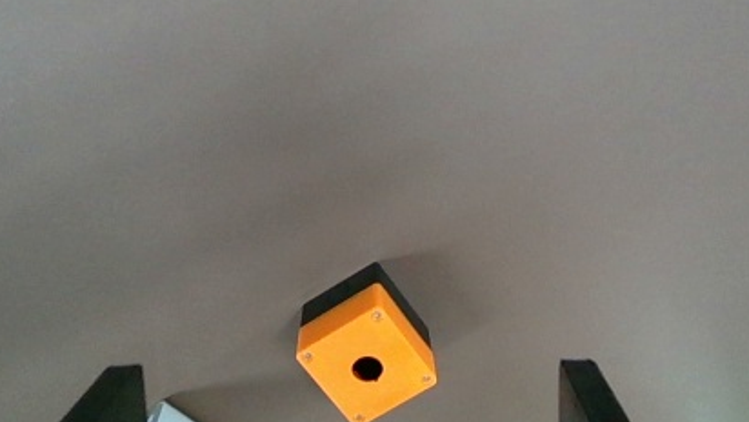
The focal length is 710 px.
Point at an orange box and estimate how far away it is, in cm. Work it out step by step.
Location: (364, 342)
Endpoints: (329, 289), (398, 404)
Size in the image = √((398 − 329)² + (404 − 289)²) = 134 px
True size ≈ 9.7 cm
Depth = focal length × true size / size in the image = 710 × 9.7 / 134 = 51.4 cm
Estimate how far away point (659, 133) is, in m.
0.520
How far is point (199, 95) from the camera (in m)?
0.492
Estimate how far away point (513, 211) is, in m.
0.533
